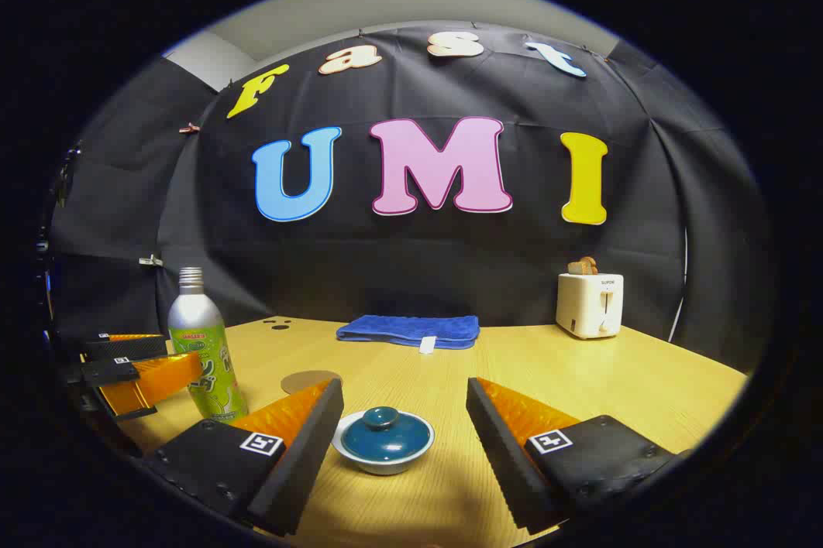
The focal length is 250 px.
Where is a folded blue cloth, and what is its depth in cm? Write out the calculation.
Location: (409, 330)
Opposite edges: (336, 332), (479, 333)
Size in the image = √((479 - 336)² + (333 - 332)²) = 143 px
Real size ≈ 37.5 cm
Depth = focal length · real size / size in the image = 250 · 37.5 / 143 = 65.6 cm
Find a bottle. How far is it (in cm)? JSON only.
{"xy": [204, 347], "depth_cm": 16.9}
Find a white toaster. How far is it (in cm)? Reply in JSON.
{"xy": [590, 304], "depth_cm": 45.5}
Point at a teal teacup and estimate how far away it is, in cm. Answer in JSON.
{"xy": [383, 440], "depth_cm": 13.8}
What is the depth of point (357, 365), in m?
0.45
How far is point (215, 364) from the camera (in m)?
0.18
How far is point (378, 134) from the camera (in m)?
0.63
